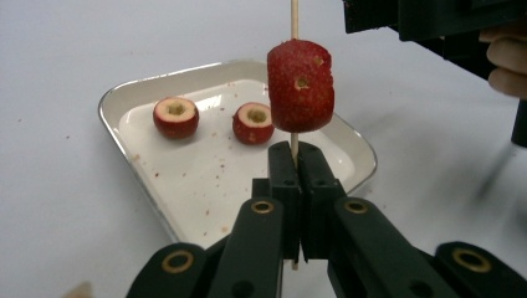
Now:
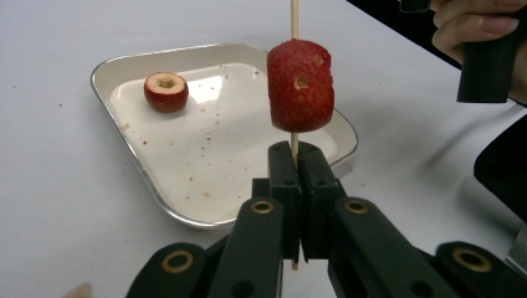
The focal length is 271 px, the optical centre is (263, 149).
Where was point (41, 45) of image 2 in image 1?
[46, 72]
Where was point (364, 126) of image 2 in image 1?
[380, 140]
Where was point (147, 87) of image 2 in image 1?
[156, 115]
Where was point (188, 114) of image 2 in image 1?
[199, 140]
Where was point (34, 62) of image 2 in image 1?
[39, 92]
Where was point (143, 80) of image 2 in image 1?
[152, 105]
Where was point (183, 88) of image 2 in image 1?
[193, 114]
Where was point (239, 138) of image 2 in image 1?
[253, 163]
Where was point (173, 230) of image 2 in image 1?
hidden
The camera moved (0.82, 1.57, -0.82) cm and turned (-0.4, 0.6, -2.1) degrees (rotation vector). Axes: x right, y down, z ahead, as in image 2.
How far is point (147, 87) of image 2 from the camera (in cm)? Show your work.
Match in image 1: (156, 115)
Lens distortion: small
Without the rotation = (156, 115) rotated by (0.4, -0.6, 2.1) degrees = (154, 109)
Shift in y = 109 - 87 = 22 px
Pixels from centre = 109 - 149 = -40 px
Depth = (focal length * move down - pixels from centre * move ahead) / shift = (271 * 1.57 - (-40) * (-0.82)) / 22 = (425.47 - 32.8) / 22 = 392.67 / 22 = 17.8 cm
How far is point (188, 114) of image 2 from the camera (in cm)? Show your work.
Match in image 1: (199, 140)
Lens distortion: small
Without the rotation = (199, 140) rotated by (0.4, -0.6, 2.1) degrees = (196, 136)
Shift in y = 136 - 114 = 22 px
Pixels from centre = 136 - 149 = -13 px
Depth = (focal length * move down - pixels from centre * move ahead) / shift = (271 * 1.57 - (-13) * (-0.82)) / 22 = (425.47 - 10.66) / 22 = 414.81 / 22 = 18.9 cm
